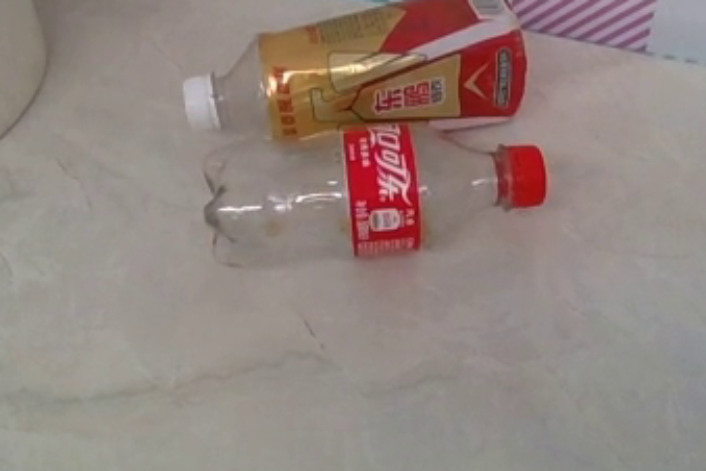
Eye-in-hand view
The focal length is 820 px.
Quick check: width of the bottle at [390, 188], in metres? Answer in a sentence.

In reality, the bottle at [390, 188] is 0.057 m wide.

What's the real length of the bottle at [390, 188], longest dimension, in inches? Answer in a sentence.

At its longest, the bottle at [390, 188] measures roughly 6.3 in.

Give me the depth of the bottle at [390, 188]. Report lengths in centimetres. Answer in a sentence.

Along the camera's viewing axis, the bottle at [390, 188] is 36.5 cm out.

